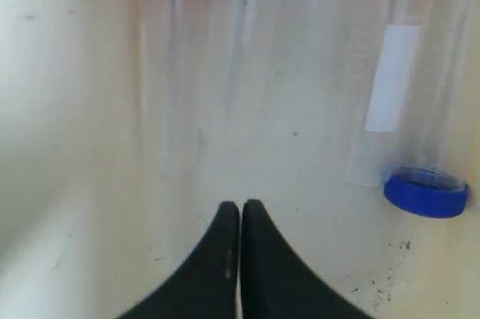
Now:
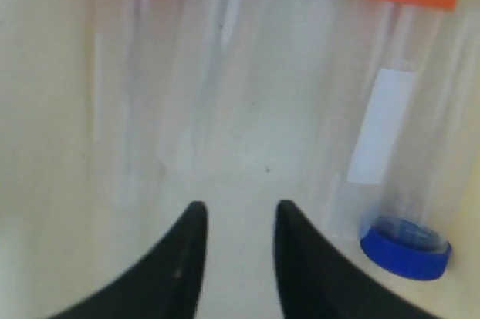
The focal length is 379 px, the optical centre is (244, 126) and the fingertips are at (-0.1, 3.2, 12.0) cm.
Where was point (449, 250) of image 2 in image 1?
[467, 189]
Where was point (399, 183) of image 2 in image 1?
[413, 128]
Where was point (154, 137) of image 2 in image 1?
[194, 111]
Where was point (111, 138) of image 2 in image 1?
[157, 115]
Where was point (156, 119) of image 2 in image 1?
[194, 94]
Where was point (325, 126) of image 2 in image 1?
[343, 86]
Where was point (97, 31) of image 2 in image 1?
[142, 21]
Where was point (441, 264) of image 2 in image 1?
[460, 202]
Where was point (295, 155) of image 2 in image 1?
[319, 115]
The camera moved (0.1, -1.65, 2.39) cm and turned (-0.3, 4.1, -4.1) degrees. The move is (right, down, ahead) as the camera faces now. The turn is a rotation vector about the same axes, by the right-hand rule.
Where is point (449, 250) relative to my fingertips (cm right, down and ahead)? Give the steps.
Match in image 1: (467, 189)
Lens distortion: small
Without the rotation = (467, 189) rotated by (0.3, -4.1, 4.1) degrees = (427, 199)
Shift in y = 199 - 250 = -51 px
Pixels from centre = 199 - 126 = 73 px
Depth = (focal length × move down - pixels from centre × move ahead) / shift = (379 × (-1.65) - 73 × 2.39) / (-51) = (-625.35 - 174.47) / (-51) = -799.82 / (-51) = 15.7 cm
Right of the camera = (x - centre x) × depth / focal length = (449 - 244) × 15.7 / 379 = 8.5 cm
Down from the camera = (y - centre y) × depth / focal length = (250 - 126) × 15.7 / 379 = 5.1 cm
From the fingertips = (right, down, depth) - fingertips = (8.5, 5.1, 15.7) - (-0.1, 3.2, 12.0) = (8.6, 1.9, 3.7) cm
Would the fingertips close on that exact spot? no
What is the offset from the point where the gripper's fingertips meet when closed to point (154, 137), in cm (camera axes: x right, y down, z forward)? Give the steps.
Match in image 1: (194, 111)
Lens distortion: small
Without the rotation = (194, 111) rotated by (0.3, -4.1, 4.1) degrees = (167, 104)
Shift in y = 104 - 137 = -33 px
Pixels from centre = 104 - 126 = -22 px
Depth = (focal length × move down - pixels from centre × move ahead) / shift = (379 × (-1.65) - (-22) × 2.39) / (-33) = (-625.35 - (-52.58)) / (-33) = -572.77 / (-33) = 17.4 cm
Right of the camera = (x - centre x) × depth / focal length = (154 - 244) × 17.4 / 379 = -4.1 cm
Down from the camera = (y - centre y) × depth / focal length = (137 - 126) × 17.4 / 379 = 0.5 cm
From the fingertips = (right, down, depth) - fingertips = (-4.1, 0.5, 17.4) - (-0.1, 3.2, 12.0) = (-4.0, -2.7, 5.4) cm
Would the fingertips close on that exact spot? no
